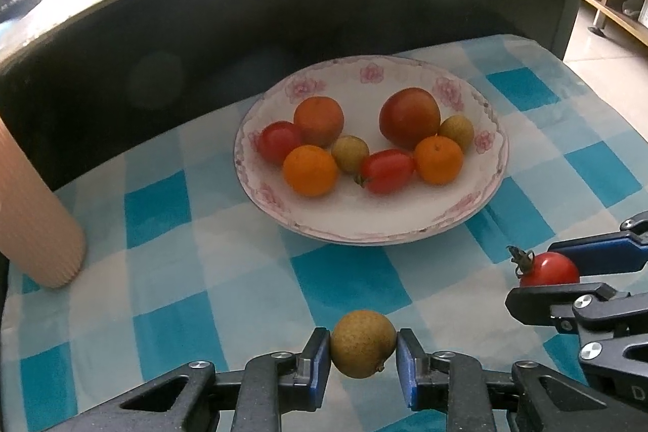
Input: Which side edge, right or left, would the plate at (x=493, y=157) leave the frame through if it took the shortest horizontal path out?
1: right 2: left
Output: 1
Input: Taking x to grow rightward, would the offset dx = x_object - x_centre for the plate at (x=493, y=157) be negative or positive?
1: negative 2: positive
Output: 2
